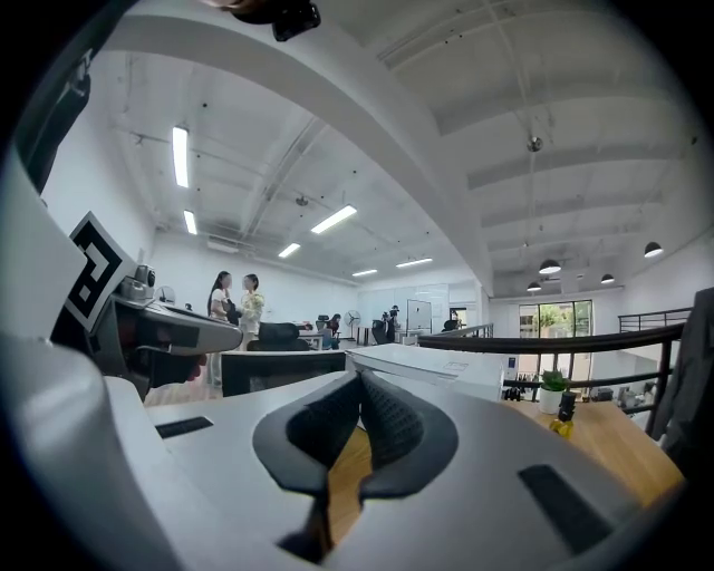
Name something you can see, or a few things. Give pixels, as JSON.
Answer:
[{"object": "microwave", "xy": [437, 367]}]

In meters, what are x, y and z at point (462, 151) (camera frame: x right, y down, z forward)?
(1.839, -2.417, 2.243)

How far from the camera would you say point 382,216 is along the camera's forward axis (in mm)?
4566

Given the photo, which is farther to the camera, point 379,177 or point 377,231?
point 377,231

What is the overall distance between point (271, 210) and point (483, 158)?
5.103 meters

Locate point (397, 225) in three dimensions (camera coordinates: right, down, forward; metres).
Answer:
(1.192, -1.880, 4.976)

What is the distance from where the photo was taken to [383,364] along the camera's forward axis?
17.97 inches

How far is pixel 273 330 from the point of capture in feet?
4.119

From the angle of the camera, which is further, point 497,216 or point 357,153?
point 497,216

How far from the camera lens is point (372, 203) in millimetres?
3989

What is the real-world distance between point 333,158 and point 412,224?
306.2cm

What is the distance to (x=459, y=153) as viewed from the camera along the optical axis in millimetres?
2306

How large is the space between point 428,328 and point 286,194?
20.890ft

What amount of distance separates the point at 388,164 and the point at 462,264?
6.189m

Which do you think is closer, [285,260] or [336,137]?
[336,137]

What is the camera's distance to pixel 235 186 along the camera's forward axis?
3.057 m

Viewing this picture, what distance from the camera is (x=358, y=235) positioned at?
569.7cm

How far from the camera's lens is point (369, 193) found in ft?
11.912
